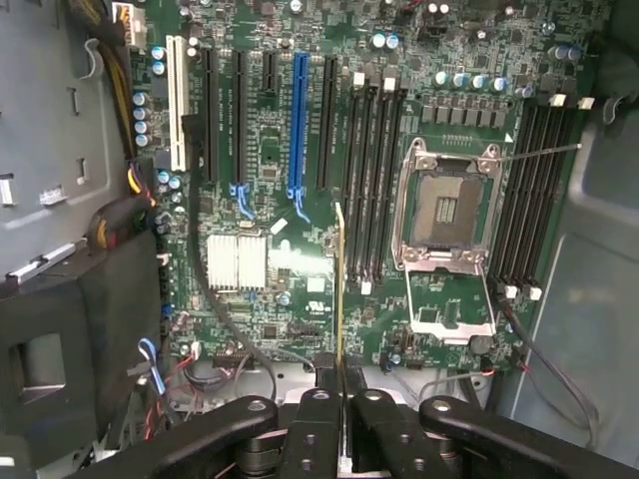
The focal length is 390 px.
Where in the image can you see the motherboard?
[269, 298]

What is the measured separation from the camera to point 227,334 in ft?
1.088

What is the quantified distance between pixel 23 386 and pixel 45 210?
0.086 metres

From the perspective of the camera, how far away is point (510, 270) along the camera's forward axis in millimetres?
316

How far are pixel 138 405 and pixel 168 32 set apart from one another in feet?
0.890

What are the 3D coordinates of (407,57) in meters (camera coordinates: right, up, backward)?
(0.061, 0.128, -0.267)

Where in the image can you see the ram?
(341, 290)

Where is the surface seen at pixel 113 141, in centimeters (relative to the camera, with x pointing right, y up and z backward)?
(-13.9, 7.0, -26.3)

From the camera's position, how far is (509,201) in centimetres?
29.7

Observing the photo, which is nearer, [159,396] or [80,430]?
[80,430]

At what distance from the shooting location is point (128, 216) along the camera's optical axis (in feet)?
0.760

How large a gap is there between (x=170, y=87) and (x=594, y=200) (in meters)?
0.302

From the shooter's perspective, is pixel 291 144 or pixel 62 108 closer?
pixel 62 108

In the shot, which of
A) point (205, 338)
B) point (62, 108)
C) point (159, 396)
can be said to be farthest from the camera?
point (205, 338)

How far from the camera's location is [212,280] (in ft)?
1.012

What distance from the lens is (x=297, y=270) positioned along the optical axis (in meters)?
0.315

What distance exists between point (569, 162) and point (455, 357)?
0.183 m

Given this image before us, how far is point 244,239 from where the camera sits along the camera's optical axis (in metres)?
0.300

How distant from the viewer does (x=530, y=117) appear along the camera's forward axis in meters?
0.276
